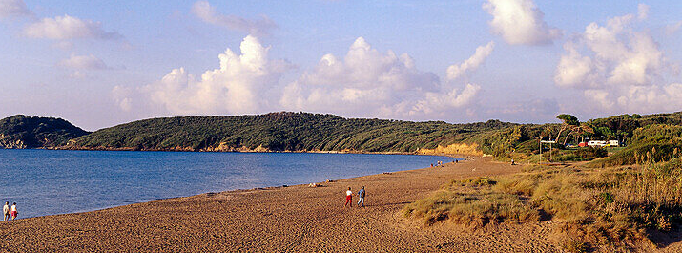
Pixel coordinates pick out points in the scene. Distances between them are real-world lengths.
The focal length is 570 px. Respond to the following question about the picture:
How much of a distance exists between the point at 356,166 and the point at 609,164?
141ft

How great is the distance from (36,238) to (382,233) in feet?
27.2

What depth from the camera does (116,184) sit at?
3924 centimetres

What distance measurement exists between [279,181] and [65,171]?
2685cm

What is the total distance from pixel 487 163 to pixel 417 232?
4679 cm

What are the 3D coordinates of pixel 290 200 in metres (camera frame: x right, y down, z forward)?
(-1.91, 2.82, 22.06)

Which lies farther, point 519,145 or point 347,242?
point 519,145

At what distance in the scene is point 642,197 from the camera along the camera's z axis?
11842 millimetres

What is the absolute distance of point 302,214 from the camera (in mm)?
17376

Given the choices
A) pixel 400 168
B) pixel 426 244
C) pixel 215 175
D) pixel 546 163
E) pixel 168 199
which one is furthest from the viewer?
pixel 400 168

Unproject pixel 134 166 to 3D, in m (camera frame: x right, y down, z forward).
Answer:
(-23.91, 4.59, 67.49)

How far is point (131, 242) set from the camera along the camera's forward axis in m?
13.1

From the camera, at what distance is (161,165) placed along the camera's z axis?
228 feet

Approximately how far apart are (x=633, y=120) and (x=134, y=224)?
249 ft

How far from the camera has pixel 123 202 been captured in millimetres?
26928

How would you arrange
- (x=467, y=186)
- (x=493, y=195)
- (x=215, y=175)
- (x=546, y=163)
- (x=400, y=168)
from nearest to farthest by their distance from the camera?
(x=493, y=195) → (x=467, y=186) → (x=546, y=163) → (x=215, y=175) → (x=400, y=168)

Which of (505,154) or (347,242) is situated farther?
(505,154)

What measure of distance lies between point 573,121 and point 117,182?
43388 millimetres

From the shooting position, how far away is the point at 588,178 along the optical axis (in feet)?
52.9

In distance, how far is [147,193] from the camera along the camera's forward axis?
32201 mm

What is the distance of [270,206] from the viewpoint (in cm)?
2002

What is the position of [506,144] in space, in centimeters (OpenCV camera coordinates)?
(2169, 236, 7433)

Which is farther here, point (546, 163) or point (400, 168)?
point (400, 168)
